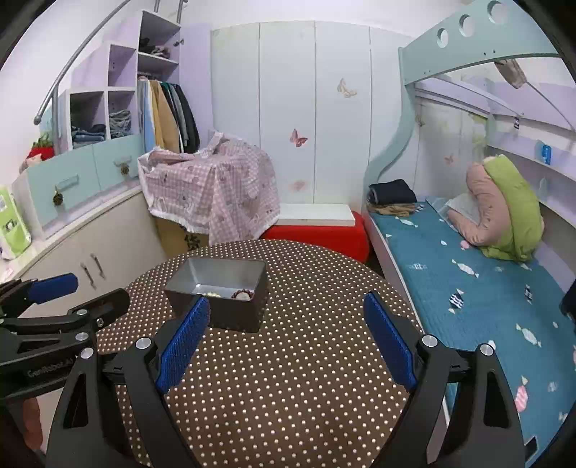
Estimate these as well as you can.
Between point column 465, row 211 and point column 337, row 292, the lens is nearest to point column 337, row 292.
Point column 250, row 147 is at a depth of 135 cm.
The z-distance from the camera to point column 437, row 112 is 121 cm.
